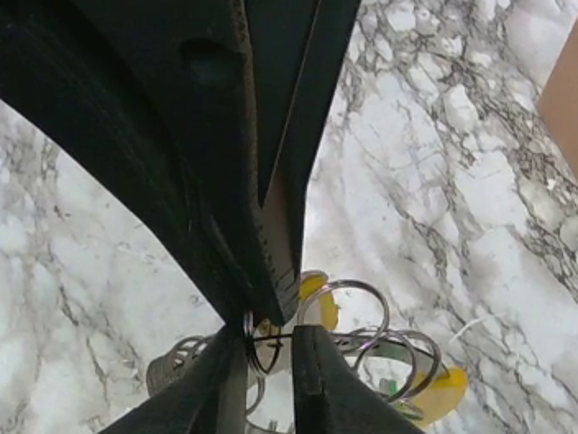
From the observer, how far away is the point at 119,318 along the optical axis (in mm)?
411

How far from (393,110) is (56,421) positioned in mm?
305

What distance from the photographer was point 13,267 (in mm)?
431

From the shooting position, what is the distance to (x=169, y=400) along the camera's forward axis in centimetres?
9.5

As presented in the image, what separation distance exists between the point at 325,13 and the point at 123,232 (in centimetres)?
32.8

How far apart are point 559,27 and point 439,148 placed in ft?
0.477

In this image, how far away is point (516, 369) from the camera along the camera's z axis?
1.256 feet

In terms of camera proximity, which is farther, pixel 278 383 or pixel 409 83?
pixel 409 83

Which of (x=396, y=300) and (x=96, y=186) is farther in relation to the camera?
(x=96, y=186)

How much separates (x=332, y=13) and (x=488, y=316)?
0.304 metres

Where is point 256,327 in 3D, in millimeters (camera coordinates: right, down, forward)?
(-7, 26, 148)

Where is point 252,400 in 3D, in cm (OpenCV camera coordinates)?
(-2.2, 11.0, 38.3)

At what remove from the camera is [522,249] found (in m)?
0.417

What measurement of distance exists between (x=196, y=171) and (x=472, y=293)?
331mm

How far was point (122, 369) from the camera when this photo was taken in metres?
0.397

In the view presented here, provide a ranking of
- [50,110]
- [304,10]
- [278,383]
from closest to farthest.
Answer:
[50,110]
[304,10]
[278,383]

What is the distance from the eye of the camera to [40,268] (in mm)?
430

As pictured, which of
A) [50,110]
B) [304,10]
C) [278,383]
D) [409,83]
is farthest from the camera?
[409,83]

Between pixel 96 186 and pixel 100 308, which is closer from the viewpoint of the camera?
pixel 100 308

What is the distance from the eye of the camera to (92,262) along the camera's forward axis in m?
0.430

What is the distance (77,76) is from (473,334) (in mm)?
348

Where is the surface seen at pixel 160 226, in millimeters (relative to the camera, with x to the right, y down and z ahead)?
(-23, 2, 119)

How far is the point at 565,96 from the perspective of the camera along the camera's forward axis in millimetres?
423
